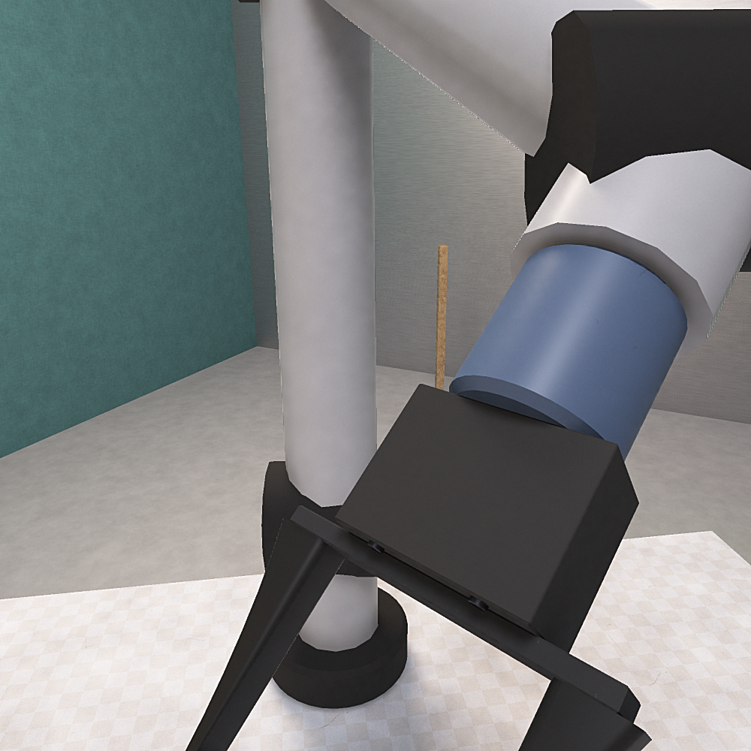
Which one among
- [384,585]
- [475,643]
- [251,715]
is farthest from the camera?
[384,585]

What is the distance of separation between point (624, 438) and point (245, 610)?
48.6cm

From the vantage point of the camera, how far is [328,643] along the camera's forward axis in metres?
0.482

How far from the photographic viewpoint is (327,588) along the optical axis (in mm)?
465

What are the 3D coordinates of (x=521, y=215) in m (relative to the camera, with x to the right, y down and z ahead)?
(0.604, -0.660, 2.652)

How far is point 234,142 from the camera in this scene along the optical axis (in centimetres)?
312.3

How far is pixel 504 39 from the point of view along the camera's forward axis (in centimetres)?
24.2

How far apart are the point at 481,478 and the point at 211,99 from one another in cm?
315.8

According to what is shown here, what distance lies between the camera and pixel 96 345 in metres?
2.577

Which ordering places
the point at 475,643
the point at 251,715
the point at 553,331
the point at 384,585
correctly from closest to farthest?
1. the point at 553,331
2. the point at 251,715
3. the point at 475,643
4. the point at 384,585

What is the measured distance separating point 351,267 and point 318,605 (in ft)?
0.816

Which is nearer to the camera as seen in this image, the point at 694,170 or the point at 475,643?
the point at 694,170

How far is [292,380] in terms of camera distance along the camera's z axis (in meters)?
0.425

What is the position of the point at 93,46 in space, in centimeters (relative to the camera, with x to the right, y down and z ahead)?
(-104.2, -121.4, 236.9)

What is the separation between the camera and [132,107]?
256.2 centimetres

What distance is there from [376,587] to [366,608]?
0.018 metres

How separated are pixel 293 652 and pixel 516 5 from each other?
0.439 metres

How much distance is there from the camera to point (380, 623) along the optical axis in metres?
0.511

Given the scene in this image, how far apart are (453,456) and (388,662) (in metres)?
0.358

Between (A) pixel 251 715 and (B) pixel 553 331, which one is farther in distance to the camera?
(A) pixel 251 715

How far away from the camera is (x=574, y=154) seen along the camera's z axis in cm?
20.5

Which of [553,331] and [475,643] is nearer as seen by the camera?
[553,331]

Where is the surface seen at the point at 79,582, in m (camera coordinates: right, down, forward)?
(-0.752, 0.525, 1.627)
